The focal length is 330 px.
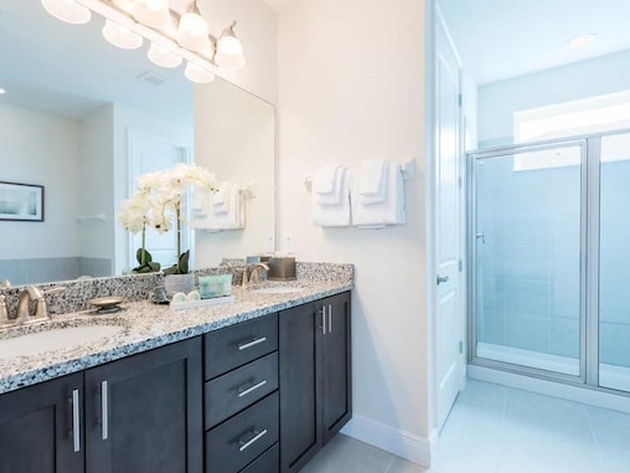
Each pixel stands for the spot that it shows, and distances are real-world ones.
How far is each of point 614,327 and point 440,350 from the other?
5.78 ft

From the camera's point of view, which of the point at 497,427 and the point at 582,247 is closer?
the point at 497,427

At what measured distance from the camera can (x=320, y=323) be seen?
162cm

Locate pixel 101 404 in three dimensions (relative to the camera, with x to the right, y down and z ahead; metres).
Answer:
(-0.51, 0.40, 0.75)

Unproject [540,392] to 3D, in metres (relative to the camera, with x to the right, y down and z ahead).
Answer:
(1.61, 1.13, 2.53)

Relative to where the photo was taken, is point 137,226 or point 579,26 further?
point 579,26

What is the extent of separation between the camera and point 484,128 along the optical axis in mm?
3291

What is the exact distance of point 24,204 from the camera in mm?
1066

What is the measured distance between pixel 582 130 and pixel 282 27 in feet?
8.44

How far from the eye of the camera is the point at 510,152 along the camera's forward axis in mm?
2825

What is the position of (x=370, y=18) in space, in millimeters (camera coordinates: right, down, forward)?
(298, -1213, 1880)

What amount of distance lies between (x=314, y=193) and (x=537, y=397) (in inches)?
85.3

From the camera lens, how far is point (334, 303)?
1734 mm

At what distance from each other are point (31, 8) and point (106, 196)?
0.68 m

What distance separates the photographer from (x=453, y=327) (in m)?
2.27

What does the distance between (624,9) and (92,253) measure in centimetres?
333

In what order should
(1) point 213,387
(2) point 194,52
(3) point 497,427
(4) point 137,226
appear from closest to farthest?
(1) point 213,387 < (4) point 137,226 < (2) point 194,52 < (3) point 497,427

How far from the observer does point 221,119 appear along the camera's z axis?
6.07 ft

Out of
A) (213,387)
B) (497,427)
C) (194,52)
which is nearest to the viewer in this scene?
(213,387)

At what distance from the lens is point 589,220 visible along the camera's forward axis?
2.60m

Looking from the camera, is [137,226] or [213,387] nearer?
[213,387]

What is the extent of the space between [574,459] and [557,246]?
1.69 meters

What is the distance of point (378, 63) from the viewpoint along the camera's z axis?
1851 mm
